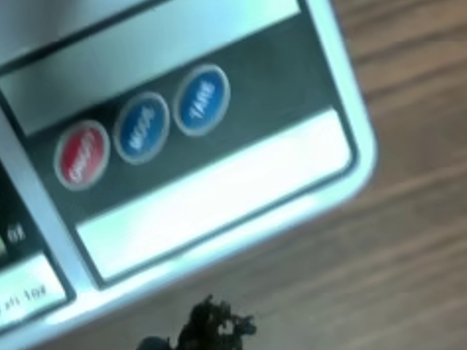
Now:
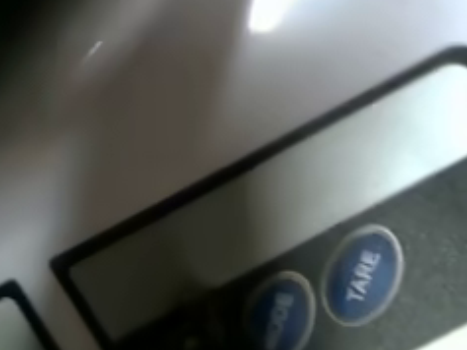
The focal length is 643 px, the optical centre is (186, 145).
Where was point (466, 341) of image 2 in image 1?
[266, 149]
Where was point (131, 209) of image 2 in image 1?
[44, 40]
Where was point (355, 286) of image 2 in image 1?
[197, 106]
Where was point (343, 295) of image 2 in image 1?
[188, 113]
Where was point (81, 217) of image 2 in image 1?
[8, 43]
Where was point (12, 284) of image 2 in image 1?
out of view
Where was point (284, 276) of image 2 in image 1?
[148, 96]
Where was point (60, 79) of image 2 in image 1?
out of view
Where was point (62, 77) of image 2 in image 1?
out of view
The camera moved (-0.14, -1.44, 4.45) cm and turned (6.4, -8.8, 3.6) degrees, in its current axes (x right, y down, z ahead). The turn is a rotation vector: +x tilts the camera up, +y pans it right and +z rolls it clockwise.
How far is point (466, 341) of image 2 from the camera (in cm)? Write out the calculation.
Match in image 1: (266, 149)
Lens distortion: small
Corrected for the turn = (266, 149) rotated by (-6.4, 8.8, -3.6) degrees = (372, 214)
Disparity in y = 214 - 341 = -127 px
Pixels from centre = 214 - 145 = 69 px
Depth = (focal length × move down - pixels from centre × move ahead) / disparity = (643 × (-1.44) - 69 × 4.45) / (-127) = (-925.92 - 307.05) / (-127) = -1232.97 / (-127) = 9.7 cm
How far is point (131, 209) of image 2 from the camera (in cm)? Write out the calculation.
Match in image 1: (44, 40)
Lens distortion: small
Corrected for the turn = (44, 40) rotated by (-6.4, 8.8, -3.6) degrees = (142, 120)
Disparity in y = 120 - 209 = -89 px
Pixels from centre = 120 - 145 = -25 px
Depth = (focal length × move down - pixels from centre × move ahead) / disparity = (643 × (-1.44) - (-25) × 4.45) / (-89) = (-925.92 - (-111.25)) / (-89) = -814.67 / (-89) = 9.2 cm
